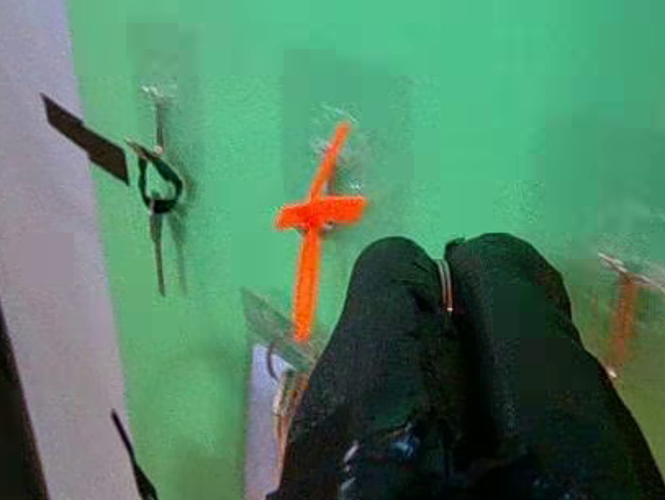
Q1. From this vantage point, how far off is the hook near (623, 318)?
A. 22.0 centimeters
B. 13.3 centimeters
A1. B. 13.3 centimeters

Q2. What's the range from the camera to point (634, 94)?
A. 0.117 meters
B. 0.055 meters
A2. A. 0.117 meters

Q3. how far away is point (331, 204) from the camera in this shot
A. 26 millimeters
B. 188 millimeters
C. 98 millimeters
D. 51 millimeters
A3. B. 188 millimeters

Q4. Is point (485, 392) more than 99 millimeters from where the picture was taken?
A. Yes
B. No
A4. B. No

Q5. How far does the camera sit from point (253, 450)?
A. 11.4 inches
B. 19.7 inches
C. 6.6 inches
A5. A. 11.4 inches

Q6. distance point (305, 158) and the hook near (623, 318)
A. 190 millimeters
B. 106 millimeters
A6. B. 106 millimeters

